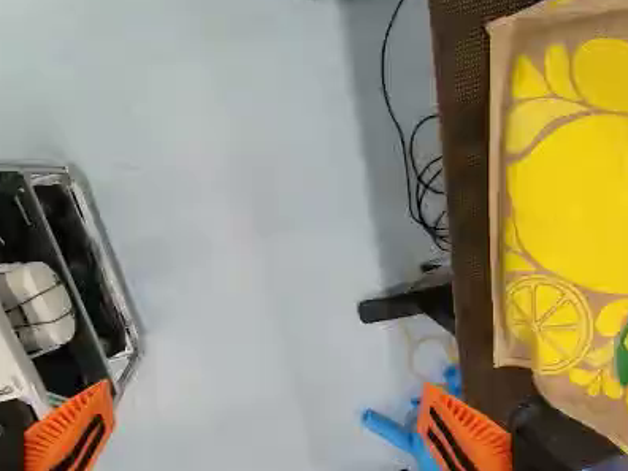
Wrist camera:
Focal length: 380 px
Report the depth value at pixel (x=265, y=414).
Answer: 123.4 cm
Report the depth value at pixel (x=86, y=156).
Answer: 100.6 cm
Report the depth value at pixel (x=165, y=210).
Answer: 106.7 cm
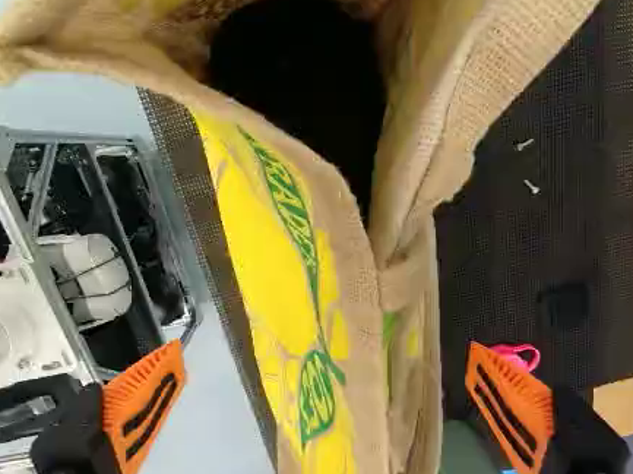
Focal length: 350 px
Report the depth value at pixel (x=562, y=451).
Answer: 10.3 cm
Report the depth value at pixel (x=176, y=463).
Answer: 131.2 cm
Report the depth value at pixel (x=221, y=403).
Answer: 125.4 cm
